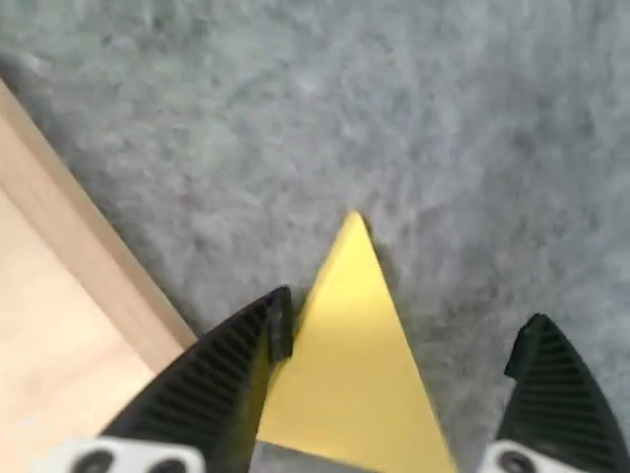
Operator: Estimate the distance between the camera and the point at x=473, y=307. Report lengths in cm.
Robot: 12.3 centimeters
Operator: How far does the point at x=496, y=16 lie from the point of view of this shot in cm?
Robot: 9.7 centimeters
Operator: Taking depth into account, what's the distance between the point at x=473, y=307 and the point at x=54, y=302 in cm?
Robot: 10.7 centimeters
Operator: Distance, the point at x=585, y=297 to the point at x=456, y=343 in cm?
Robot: 3.8 centimeters
